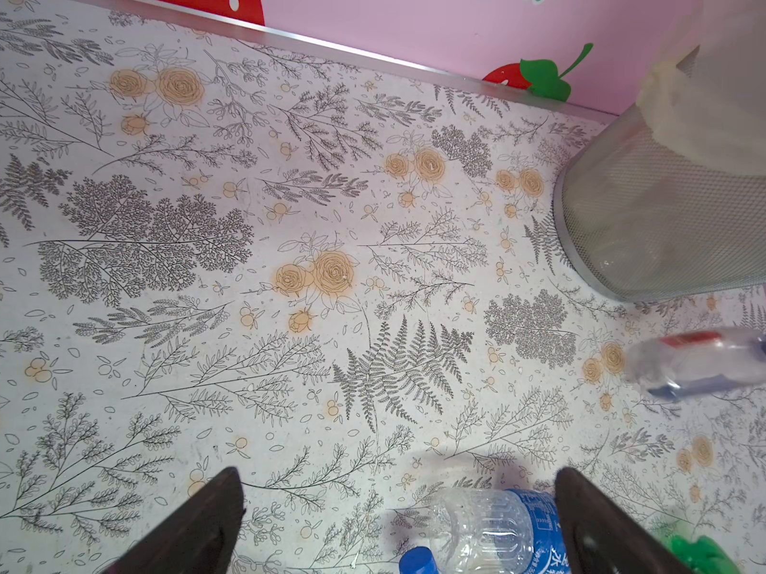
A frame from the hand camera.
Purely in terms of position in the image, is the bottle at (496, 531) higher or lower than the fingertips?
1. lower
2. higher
1. lower
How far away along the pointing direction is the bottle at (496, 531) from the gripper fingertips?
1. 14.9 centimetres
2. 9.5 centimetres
2. 9.5 centimetres
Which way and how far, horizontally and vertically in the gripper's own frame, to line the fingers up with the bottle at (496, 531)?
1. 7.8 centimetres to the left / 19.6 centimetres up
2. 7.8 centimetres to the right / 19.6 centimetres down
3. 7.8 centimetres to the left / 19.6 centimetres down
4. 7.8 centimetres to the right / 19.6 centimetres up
2. 7.8 centimetres to the right / 19.6 centimetres down
